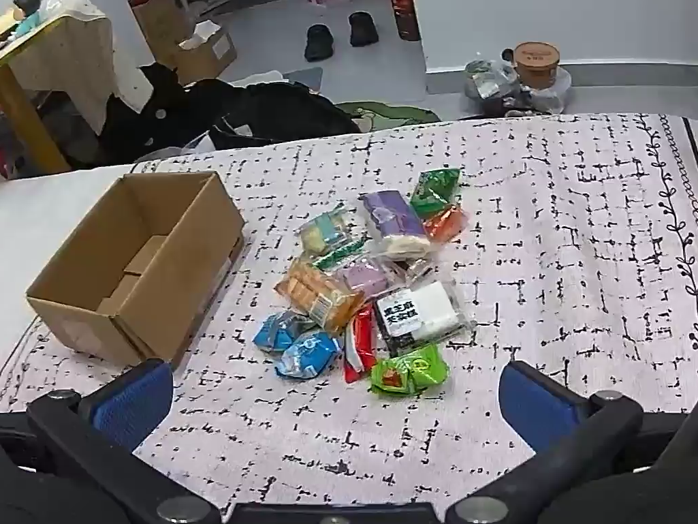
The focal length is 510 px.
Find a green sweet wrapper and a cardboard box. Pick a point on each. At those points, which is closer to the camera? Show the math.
Green sweet wrapper: at (416, 371), depth ≈ 37.3 cm
Cardboard box: at (163, 20), depth ≈ 198.3 cm
Depths: 37.3 < 198.3
Answer: green sweet wrapper
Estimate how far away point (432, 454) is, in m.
0.34
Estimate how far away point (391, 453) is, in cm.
34.0
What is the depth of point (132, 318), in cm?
41.6
